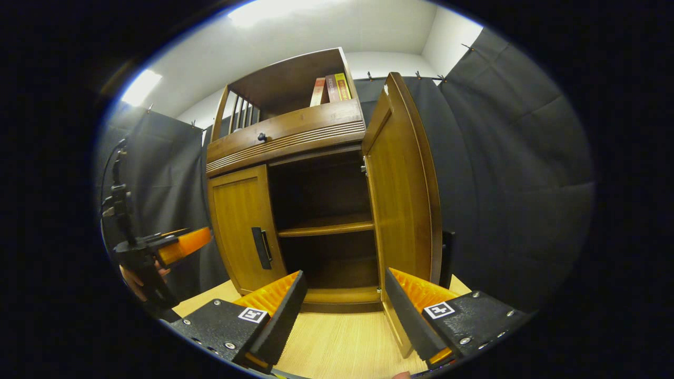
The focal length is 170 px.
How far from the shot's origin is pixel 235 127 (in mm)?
740

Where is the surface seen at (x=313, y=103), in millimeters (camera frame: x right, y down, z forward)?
(-107, -428, 611)

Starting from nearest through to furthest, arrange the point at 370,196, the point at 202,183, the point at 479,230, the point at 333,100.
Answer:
the point at 370,196, the point at 333,100, the point at 479,230, the point at 202,183

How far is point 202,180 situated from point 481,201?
2.141 metres

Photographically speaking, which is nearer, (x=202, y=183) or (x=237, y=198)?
(x=237, y=198)

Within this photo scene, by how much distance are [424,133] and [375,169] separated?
0.196 meters

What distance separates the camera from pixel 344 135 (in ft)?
1.381

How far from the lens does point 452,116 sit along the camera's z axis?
831mm

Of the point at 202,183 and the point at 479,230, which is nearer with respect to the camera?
the point at 479,230

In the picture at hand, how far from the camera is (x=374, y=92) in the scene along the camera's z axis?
3.039ft

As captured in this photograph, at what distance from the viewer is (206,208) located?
110.5 centimetres

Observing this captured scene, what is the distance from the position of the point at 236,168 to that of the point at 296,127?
0.251 metres

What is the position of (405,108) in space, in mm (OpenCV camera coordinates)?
(61, -88, 126)

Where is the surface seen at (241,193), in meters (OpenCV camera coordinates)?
(-0.311, -0.001, 0.479)

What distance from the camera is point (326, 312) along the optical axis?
1.631ft

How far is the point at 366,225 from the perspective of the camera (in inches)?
17.20

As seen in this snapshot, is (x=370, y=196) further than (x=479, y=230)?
No

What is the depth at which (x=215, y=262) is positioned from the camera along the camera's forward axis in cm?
96.7

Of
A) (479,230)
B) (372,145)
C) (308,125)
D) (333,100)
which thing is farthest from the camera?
(479,230)

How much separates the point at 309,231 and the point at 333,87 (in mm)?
660

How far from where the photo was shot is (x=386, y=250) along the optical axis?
0.998 ft

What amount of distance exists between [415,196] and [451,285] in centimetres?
66.6

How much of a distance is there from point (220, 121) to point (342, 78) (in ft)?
1.987
